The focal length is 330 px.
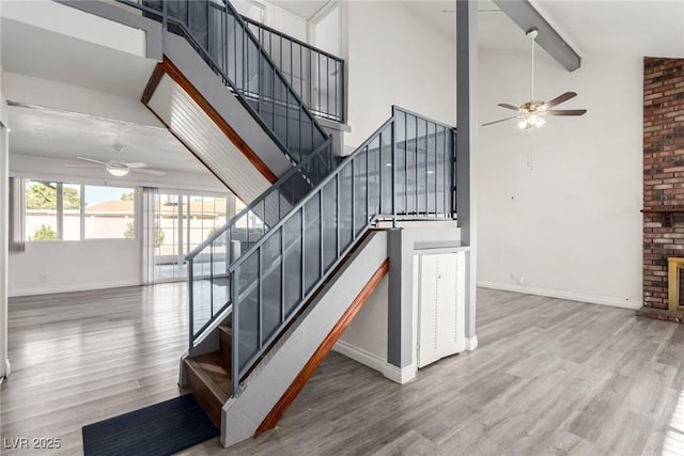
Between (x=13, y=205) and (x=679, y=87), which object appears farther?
(x=13, y=205)

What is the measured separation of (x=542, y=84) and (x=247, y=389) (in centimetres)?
736

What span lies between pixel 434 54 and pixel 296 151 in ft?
16.9

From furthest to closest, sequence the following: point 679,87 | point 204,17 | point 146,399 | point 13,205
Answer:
point 13,205 → point 679,87 → point 204,17 → point 146,399

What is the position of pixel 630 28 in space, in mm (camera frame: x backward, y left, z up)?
(-4555, -3949, 2740)

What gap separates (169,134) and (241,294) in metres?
3.41

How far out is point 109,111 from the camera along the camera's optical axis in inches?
137

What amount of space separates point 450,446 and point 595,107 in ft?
20.9

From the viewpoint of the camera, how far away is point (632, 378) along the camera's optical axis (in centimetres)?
302

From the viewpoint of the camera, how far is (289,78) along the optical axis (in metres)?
4.98

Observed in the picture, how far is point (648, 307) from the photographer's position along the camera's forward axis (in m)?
5.35

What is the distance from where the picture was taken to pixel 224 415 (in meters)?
2.11

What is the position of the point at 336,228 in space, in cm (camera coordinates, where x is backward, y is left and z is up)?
(-277, 5, 0)

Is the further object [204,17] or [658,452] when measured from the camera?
[204,17]

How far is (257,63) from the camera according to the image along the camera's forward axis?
3.61 meters

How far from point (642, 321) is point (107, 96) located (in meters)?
7.46

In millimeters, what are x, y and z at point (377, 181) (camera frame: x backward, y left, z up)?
(-3066, -330, 434)

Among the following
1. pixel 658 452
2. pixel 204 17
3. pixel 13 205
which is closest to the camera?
pixel 658 452

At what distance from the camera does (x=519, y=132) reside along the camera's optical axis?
6.84 m

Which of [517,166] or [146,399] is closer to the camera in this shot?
[146,399]

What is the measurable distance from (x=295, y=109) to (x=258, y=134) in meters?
0.64

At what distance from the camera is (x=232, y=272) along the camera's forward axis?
2.13 m

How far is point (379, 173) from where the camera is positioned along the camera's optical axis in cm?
307
